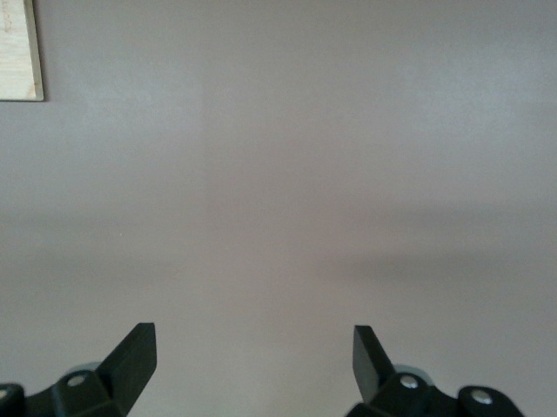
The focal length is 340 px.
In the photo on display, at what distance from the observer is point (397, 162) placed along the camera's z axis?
50.6 centimetres

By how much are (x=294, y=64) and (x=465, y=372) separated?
58.3 cm

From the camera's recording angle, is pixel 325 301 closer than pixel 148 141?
No

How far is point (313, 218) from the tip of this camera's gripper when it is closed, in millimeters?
370

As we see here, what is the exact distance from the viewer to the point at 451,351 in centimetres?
57.0

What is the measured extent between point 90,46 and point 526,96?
0.631m

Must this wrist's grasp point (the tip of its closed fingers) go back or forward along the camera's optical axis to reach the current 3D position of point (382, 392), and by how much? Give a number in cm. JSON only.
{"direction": "back", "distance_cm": 6.1}

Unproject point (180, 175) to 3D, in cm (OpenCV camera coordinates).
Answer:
(-15.3, -5.2, 51.4)

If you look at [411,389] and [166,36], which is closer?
[411,389]

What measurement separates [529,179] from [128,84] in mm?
617

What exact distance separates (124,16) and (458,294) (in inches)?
25.97

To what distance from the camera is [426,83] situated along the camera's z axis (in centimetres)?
48.2

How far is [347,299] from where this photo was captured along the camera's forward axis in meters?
0.553

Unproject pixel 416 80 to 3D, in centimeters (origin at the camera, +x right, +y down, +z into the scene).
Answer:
(19.5, -18.6, 48.1)

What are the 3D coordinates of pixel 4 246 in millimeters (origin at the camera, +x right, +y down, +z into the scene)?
(-448, 59, 541)

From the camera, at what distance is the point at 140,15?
0.468 meters

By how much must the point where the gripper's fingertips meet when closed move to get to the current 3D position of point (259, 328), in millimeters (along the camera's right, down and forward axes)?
(-24, 141, 403)

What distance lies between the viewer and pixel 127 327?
0.569 meters

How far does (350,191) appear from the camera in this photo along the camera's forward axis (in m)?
0.516

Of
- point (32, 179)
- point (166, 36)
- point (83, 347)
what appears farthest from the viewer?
point (83, 347)

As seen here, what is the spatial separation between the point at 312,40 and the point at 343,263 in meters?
0.337

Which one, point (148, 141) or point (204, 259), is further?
point (204, 259)

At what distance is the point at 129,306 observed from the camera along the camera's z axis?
56.1 cm

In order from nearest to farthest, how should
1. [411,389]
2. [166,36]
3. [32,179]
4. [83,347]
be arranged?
[411,389], [166,36], [32,179], [83,347]

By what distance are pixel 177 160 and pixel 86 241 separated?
0.203 meters

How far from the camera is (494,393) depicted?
94mm

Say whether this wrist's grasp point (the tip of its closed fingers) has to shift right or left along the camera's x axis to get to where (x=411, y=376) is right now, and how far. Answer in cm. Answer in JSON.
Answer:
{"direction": "right", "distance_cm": 5.2}
